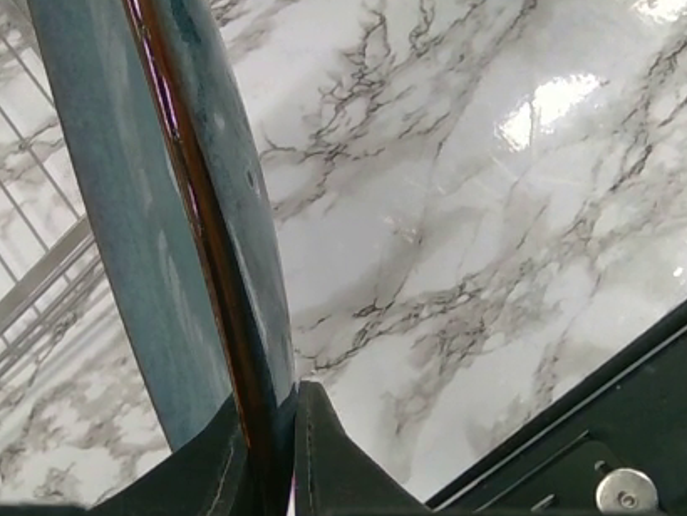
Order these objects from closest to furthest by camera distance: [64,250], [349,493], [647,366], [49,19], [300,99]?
[349,493]
[49,19]
[64,250]
[647,366]
[300,99]

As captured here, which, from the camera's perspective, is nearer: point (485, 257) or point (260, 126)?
point (485, 257)

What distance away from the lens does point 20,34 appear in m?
0.429

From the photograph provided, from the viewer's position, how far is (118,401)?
1.284ft

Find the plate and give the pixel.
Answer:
[163, 153]

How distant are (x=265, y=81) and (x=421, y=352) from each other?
18.3 centimetres

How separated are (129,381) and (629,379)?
0.284m

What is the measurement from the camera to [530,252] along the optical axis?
1.174 feet

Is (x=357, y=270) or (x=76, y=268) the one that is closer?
(x=357, y=270)

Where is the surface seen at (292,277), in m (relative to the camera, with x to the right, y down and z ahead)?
(-0.030, 0.012, 0.379)

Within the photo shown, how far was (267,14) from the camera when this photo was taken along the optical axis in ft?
1.306

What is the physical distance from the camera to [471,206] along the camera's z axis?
36.6 centimetres

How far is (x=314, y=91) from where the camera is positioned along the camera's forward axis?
38.8cm

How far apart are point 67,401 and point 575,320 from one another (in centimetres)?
30.4

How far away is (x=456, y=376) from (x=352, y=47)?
19.5 centimetres

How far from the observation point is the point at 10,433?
40.2cm

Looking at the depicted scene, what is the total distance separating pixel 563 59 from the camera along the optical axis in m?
0.365

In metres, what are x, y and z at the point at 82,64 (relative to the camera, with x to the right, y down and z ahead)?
(-0.053, -0.039, 0.134)
